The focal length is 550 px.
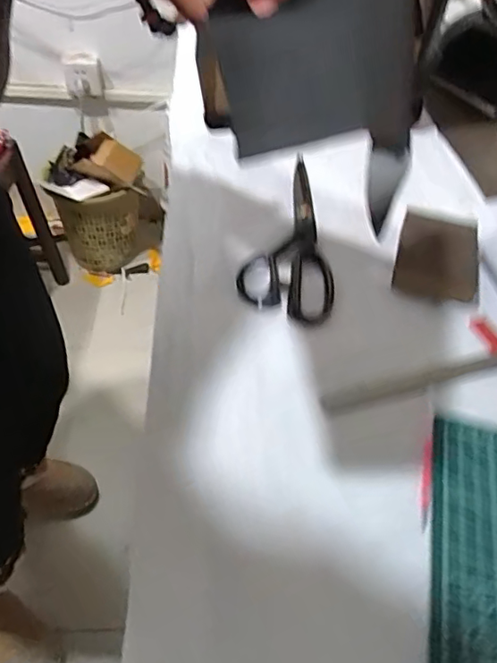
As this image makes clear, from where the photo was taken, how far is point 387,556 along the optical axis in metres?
0.334

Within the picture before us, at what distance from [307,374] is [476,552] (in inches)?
6.10

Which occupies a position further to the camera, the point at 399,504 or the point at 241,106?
the point at 399,504

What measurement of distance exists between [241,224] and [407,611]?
1.151 ft

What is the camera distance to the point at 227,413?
387 mm

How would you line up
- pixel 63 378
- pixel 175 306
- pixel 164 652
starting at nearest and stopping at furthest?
1. pixel 164 652
2. pixel 175 306
3. pixel 63 378

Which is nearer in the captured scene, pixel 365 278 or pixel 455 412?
pixel 455 412

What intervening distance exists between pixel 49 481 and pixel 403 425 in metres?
0.865

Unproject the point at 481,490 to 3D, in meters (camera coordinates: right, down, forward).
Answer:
(0.149, 0.101, 0.365)

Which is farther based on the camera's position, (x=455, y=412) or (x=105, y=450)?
(x=105, y=450)

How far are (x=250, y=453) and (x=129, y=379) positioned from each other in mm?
970

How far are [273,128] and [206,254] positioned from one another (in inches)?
11.20

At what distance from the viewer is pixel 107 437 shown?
1.172m

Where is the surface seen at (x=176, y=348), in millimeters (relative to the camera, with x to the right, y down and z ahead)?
(-57, 12, 436)

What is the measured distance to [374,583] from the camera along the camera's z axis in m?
0.325

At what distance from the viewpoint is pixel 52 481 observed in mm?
1075

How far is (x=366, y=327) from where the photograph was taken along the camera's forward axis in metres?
0.466

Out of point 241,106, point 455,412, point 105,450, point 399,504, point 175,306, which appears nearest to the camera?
point 241,106

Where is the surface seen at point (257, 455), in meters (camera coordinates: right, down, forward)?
(0.006, 0.080, 0.370)

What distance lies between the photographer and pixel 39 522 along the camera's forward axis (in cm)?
102.7

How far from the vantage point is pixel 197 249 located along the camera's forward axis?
50.9 centimetres

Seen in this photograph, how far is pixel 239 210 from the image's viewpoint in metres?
0.550

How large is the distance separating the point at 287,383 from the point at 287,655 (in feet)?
0.549
